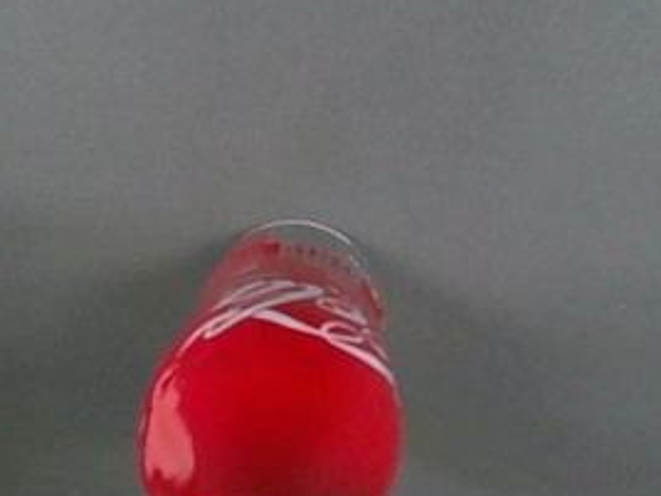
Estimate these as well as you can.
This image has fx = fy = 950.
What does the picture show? It shows a close view of a glossy red drink container with white script lettering against a plain grey surface.
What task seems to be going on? Possibly reaching for or handling a red drink container
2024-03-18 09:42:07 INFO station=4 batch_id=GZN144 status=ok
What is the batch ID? The batch ID is GZN144.
For this image, is the camera closer to the spot @ (275, 410) or not, when compared with the point at (494, 149)? yep
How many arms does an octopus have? An octopus has eight arms.
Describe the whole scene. A shiny red object with white script lettering rises from the bottom edge of the frame, seen from close up. Its far end is silvery or clear with a curved rim. Behind it is a plain grey surface with soft shadows on both sides of the object.
